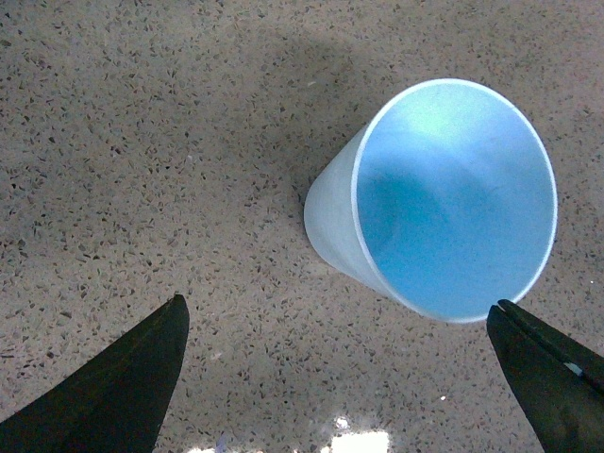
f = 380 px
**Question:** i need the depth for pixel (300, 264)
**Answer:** 18.6 centimeters.

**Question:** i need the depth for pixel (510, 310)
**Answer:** 9.3 centimeters.

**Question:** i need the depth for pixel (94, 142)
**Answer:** 16.1 centimeters.

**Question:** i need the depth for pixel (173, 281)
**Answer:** 16.7 centimeters.

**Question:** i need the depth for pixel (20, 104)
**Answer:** 15.3 centimeters.

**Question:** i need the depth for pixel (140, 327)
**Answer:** 8.5 centimeters.

